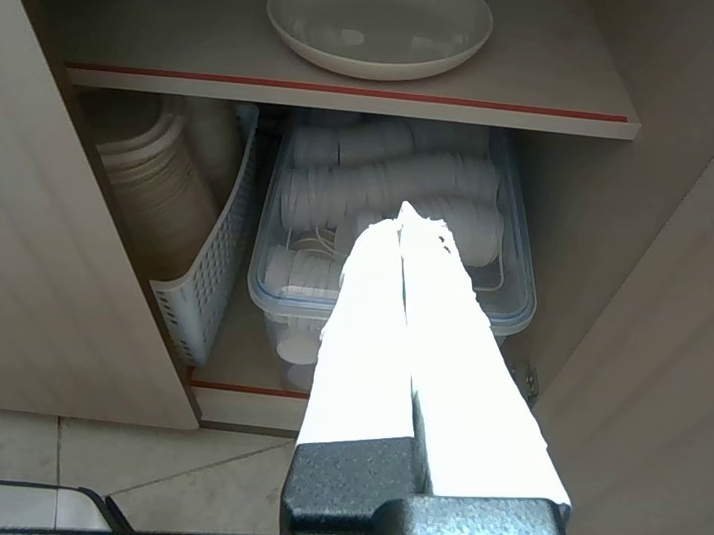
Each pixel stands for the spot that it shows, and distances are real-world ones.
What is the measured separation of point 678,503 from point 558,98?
31.5cm

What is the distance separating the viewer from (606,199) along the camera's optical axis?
46.4 centimetres

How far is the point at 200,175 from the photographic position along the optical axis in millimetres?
632

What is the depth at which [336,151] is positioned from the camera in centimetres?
69.4

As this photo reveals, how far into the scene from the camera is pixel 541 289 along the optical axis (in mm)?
598

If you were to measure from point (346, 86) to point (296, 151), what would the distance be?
268mm

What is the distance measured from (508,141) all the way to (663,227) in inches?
14.71

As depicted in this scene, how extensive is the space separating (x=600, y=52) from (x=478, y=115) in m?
0.17

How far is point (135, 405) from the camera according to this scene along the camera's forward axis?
0.65 metres

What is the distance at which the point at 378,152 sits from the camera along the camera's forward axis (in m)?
0.70

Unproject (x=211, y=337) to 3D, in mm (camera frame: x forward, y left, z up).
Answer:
(711, 197, -95)

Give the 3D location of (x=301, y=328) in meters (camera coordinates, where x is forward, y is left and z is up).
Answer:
(0.582, 0.061, -0.068)

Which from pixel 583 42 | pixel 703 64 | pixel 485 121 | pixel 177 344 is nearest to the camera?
pixel 703 64

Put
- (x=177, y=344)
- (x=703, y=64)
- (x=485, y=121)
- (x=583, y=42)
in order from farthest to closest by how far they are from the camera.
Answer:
(x=177, y=344) → (x=583, y=42) → (x=485, y=121) → (x=703, y=64)

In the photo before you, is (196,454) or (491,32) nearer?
(491,32)

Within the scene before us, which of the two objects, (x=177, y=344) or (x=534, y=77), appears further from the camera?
(x=177, y=344)

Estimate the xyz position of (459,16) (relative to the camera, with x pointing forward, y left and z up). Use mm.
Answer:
(499, -98, 242)

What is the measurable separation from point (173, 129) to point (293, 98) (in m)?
0.16

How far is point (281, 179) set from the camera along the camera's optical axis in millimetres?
646

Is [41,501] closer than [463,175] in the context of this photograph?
Yes

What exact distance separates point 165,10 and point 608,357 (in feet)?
1.65

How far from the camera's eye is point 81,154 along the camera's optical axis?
0.34 metres

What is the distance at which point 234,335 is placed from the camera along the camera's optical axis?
2.414 ft
